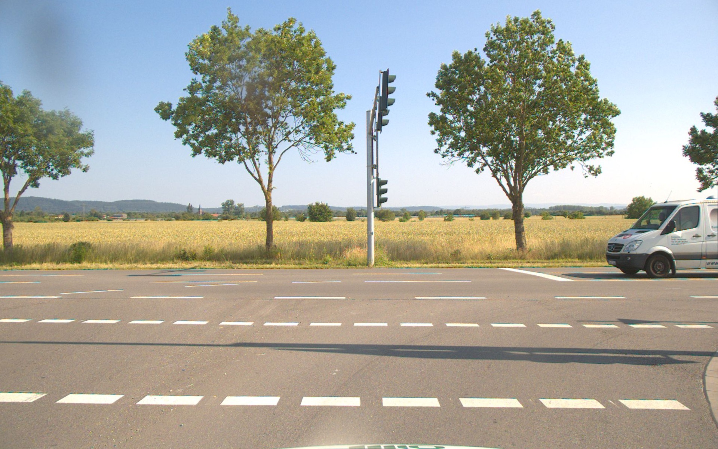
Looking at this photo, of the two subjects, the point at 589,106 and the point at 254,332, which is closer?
the point at 254,332

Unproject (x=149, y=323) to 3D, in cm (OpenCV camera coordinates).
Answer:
(-324, 147, 909)

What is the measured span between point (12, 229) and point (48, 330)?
2901 centimetres

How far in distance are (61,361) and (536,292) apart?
10210mm

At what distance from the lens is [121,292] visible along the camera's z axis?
1387 centimetres

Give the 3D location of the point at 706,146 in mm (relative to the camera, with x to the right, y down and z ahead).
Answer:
(19883, -4098, 35119)

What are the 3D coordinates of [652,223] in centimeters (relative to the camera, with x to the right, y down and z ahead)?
(877, 9, 1838)

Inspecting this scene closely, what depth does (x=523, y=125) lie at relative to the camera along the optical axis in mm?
31793

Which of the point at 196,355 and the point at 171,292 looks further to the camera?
the point at 171,292

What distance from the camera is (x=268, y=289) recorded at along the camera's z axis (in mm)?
14534

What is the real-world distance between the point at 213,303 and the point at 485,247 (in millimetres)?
27586

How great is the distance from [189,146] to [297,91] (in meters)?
7.12

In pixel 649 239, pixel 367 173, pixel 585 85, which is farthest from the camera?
pixel 585 85

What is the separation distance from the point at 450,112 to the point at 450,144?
85.5 inches

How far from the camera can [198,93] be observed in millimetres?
30868

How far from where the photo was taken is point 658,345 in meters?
7.59

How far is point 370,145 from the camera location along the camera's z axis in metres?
25.0

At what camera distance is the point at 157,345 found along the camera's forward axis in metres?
7.58

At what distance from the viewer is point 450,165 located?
3393cm

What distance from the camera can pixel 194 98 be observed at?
3209 centimetres

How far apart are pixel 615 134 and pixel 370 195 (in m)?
14.9

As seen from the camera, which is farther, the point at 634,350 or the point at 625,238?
the point at 625,238

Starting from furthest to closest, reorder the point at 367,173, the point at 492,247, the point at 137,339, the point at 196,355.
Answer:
the point at 492,247, the point at 367,173, the point at 137,339, the point at 196,355
